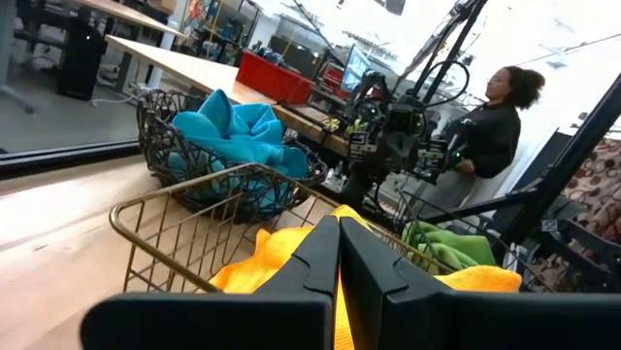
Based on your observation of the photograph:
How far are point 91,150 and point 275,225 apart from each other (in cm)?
28.7

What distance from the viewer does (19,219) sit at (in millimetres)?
302

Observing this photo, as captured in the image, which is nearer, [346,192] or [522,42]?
[346,192]

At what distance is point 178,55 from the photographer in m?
1.905

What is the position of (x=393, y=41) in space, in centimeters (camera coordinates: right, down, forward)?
(126.5, -213.3, 489.6)

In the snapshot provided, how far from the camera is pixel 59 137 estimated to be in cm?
212.3

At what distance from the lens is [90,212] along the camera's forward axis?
0.356 m

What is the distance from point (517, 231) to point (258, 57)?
1.828 metres

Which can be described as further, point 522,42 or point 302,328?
point 522,42

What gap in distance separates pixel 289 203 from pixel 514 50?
4820 millimetres

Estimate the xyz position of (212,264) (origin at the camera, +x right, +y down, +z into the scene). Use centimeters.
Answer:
(-11.7, 10.2, 36.6)

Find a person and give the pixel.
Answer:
[495,126]

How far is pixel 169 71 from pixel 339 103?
1955mm

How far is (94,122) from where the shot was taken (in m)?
2.572

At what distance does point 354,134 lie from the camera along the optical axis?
61.1 centimetres

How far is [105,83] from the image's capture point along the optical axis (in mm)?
3450

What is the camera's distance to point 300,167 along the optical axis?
1.718 ft

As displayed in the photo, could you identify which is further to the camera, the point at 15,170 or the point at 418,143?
the point at 418,143
